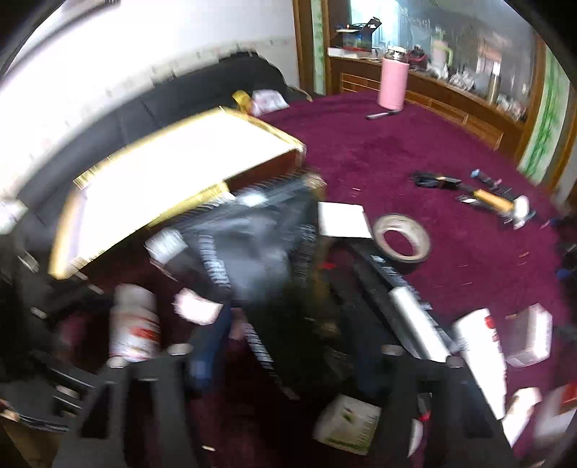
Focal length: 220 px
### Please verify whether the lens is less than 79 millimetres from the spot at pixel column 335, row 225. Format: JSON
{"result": false}

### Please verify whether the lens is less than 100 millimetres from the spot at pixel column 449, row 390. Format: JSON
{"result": true}

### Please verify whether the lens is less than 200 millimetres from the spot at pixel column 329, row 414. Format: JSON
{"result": true}

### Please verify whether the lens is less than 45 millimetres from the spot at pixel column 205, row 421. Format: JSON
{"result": false}

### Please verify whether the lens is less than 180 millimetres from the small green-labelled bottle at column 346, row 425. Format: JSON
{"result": true}

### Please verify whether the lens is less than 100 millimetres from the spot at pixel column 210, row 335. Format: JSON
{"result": true}

